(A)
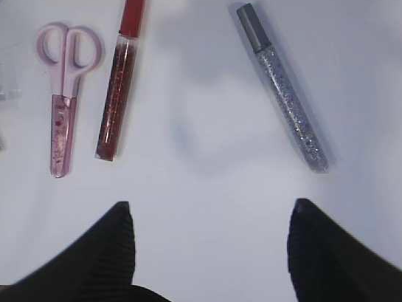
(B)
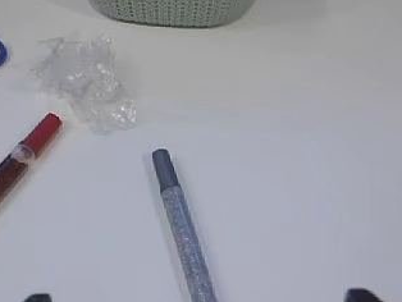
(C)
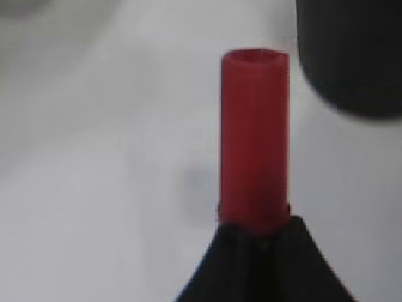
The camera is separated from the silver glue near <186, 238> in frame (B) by 0.37 m.
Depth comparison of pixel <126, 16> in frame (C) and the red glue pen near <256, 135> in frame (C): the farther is pixel <126, 16> in frame (C).
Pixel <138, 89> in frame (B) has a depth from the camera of 0.47 m.
